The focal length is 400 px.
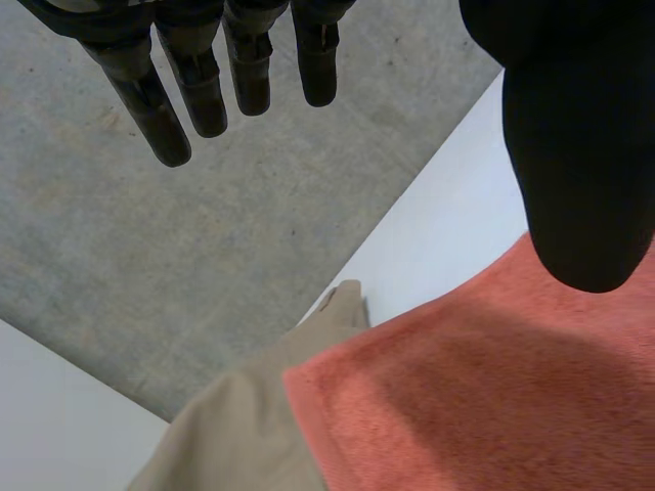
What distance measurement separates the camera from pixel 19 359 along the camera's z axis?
1.799ft

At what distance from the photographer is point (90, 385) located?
58.8 centimetres

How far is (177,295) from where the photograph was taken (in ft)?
2.034

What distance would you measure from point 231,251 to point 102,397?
0.285 meters

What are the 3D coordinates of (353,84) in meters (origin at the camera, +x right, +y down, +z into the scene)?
(0.040, -0.260, 0.633)

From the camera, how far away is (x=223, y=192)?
0.614 meters

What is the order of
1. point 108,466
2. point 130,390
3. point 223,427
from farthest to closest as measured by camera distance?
point 130,390 → point 108,466 → point 223,427

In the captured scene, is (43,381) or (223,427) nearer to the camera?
(223,427)

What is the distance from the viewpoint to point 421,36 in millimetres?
645

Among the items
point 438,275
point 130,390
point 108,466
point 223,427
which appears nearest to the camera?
point 223,427

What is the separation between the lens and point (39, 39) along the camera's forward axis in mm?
542

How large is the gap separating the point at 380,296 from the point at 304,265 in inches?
8.64

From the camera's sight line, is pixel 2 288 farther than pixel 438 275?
Yes

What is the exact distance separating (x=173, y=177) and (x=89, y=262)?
0.176 meters

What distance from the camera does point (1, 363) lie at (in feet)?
1.740

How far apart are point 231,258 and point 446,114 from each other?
1.397ft

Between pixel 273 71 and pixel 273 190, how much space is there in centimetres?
18.0

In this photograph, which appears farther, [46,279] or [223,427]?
[46,279]

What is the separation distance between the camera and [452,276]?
0.358m

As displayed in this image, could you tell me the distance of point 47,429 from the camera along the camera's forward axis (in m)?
0.507

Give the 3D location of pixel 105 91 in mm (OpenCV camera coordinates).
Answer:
(-316, -224, 565)

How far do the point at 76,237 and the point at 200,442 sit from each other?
455 millimetres

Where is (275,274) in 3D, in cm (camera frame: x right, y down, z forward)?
(-8.4, 4.1, 64.6)
